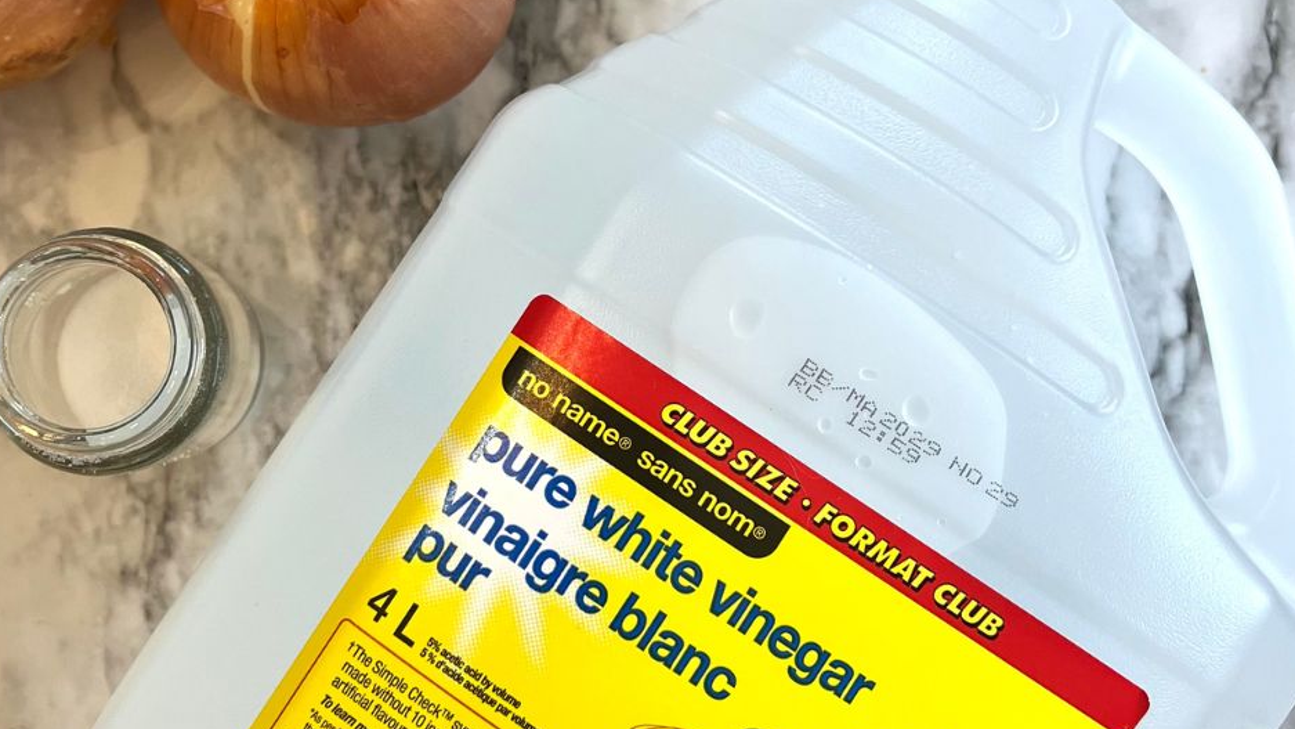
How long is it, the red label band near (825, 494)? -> 146 millimeters.
